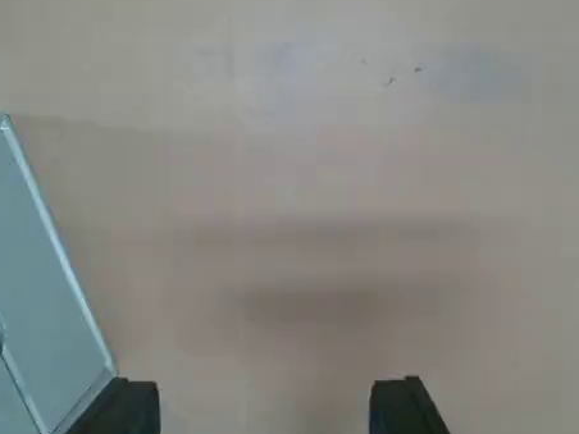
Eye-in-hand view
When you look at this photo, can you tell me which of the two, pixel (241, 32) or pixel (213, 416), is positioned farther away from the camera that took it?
pixel (213, 416)
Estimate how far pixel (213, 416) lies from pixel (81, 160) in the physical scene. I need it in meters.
0.367 metres
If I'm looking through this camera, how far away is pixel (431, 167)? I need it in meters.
0.582 metres
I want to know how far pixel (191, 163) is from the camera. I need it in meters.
0.591 metres
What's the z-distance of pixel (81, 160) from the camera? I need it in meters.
0.596 metres
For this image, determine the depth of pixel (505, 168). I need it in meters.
0.580 metres
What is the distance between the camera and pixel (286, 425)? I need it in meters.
0.648 metres
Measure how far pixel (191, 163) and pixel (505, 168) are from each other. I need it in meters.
0.371 metres
